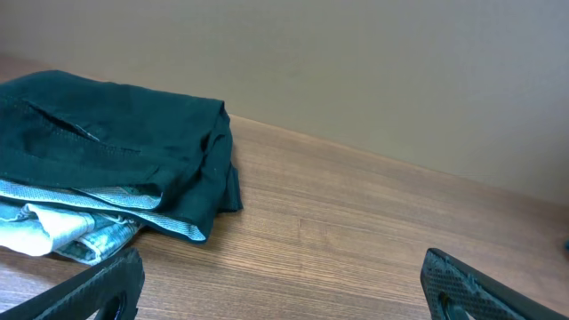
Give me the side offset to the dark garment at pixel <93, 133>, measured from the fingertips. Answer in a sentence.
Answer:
The lateral move that lines the hand up with the dark garment at pixel <93, 133> is 204 millimeters left.
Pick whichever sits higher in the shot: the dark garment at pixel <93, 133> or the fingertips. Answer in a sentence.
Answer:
The dark garment at pixel <93, 133> is higher in the shot.
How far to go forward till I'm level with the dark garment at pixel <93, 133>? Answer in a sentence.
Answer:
To be level with the dark garment at pixel <93, 133>, the gripper must still advance 216 millimeters.
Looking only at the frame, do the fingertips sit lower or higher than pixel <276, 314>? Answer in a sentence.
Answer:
In the frame, the fingertips appear higher than pixel <276, 314>.
